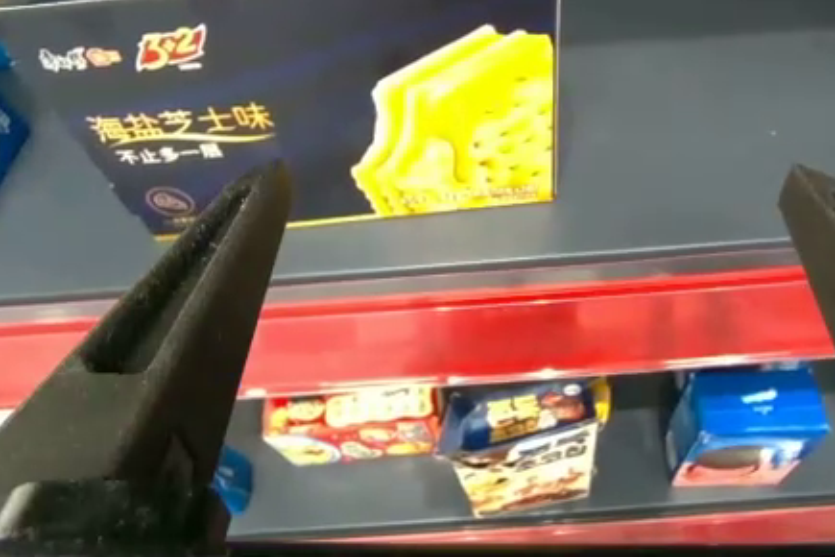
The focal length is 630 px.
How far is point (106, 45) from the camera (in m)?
0.176
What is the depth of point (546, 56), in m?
0.189
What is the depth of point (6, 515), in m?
0.061
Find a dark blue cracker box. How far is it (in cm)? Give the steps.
Pixel: (298, 77)
Endpoints: (43, 97), (555, 48)
Size in pixels = √((555 − 43)² + (97 − 48)²) = 514 px
True size ≈ 15.5 cm
Depth = focal length × true size / size in pixels = 630 × 15.5 / 514 = 19.0 cm
